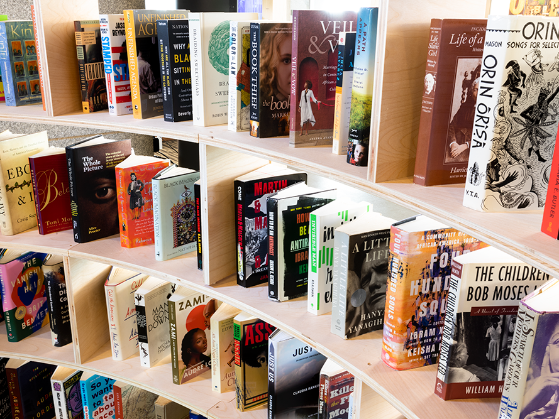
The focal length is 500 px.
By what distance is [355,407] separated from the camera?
3.31 ft

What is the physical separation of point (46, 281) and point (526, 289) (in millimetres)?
1390

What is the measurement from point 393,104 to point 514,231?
0.95 feet

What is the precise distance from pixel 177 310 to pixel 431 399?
0.78 meters

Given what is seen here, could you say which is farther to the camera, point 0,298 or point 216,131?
point 0,298

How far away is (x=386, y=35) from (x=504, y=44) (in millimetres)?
189

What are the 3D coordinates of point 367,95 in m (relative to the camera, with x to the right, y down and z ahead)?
(0.16, -0.20, 0.89)

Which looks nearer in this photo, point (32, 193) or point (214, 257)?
point (214, 257)

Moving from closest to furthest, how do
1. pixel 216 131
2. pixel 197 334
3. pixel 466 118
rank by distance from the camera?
pixel 466 118 < pixel 216 131 < pixel 197 334

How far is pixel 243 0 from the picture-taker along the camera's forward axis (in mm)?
1480

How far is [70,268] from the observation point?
4.84 feet

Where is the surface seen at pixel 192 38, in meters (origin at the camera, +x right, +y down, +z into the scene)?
(-0.20, -0.40, 1.17)

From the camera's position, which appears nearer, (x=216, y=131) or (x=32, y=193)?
(x=216, y=131)

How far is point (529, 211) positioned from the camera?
29.8 inches

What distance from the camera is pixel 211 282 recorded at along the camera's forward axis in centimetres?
129

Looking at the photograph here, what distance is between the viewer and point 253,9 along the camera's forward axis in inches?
58.5

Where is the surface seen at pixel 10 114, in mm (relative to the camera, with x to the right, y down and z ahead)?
(-735, -261, 1368)

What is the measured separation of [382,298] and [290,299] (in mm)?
241

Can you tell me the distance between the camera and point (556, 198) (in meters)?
0.64

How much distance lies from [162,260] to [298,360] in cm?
47

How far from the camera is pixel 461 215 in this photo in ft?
2.39

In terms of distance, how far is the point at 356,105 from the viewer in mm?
915

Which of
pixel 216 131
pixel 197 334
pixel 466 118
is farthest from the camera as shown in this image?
pixel 197 334
